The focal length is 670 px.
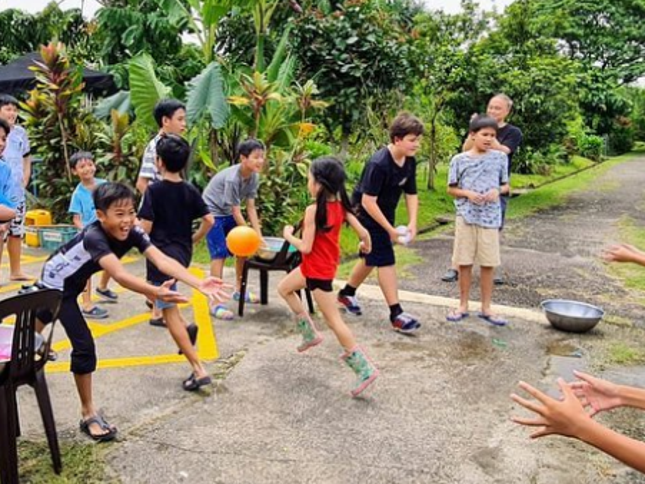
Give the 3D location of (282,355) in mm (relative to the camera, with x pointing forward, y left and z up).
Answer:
(5226, 317, -890)

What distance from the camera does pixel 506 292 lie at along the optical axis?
7481mm

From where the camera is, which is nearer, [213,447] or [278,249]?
[213,447]

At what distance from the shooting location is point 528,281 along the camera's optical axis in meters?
7.99

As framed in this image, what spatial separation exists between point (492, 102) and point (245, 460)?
4.72 metres

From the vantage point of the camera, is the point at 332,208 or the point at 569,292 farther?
the point at 569,292

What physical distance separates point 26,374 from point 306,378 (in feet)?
6.80

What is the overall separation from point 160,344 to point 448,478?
284 centimetres

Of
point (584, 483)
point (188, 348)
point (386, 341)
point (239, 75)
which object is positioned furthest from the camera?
point (239, 75)

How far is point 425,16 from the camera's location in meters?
14.1

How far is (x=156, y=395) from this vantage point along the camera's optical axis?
445cm

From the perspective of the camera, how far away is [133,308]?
6.50 meters

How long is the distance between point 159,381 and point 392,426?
66.6 inches

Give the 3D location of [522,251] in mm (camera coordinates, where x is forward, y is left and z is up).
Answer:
(9689, -2845, -140)

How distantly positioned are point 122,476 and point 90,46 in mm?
14261

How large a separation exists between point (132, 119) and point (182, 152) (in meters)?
6.10

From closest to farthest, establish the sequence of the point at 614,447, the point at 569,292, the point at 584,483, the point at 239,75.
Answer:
the point at 614,447, the point at 584,483, the point at 569,292, the point at 239,75

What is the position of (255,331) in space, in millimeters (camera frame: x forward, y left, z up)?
(5856, 593, -785)

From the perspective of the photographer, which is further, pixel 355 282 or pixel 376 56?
pixel 376 56

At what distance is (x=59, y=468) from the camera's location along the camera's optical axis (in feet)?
11.2

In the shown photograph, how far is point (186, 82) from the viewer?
1222 centimetres

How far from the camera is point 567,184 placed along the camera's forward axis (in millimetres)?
18829

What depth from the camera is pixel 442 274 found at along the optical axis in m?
8.19
